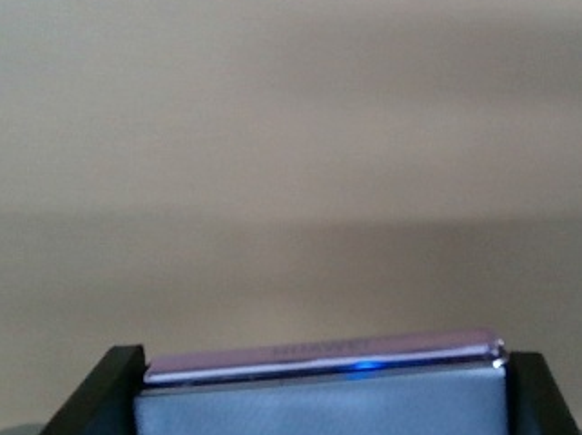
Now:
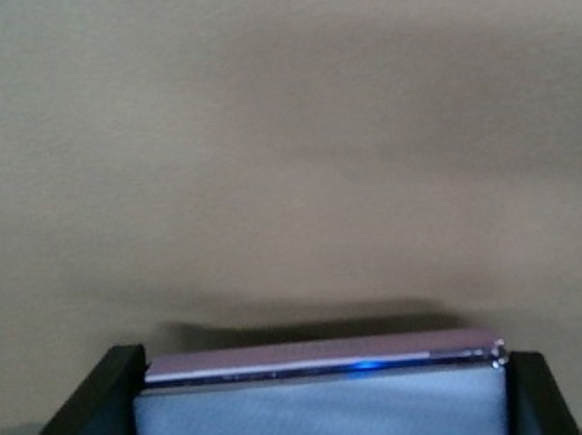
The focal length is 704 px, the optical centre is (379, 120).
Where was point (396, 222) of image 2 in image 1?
out of view
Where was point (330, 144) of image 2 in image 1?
out of view
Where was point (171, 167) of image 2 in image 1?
out of view
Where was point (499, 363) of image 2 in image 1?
on the gripper
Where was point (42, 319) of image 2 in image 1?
out of view
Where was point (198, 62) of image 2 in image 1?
out of view
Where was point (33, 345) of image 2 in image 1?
out of view
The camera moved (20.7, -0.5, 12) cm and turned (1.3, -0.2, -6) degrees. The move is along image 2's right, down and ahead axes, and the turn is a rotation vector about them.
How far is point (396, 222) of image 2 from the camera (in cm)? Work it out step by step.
Match in image 1: out of view, so can't triangulate
Estimated depth ≈ 15.7 cm
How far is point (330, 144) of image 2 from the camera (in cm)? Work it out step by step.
Match in image 1: out of view, so can't triangulate
Estimated depth ≈ 15.3 cm
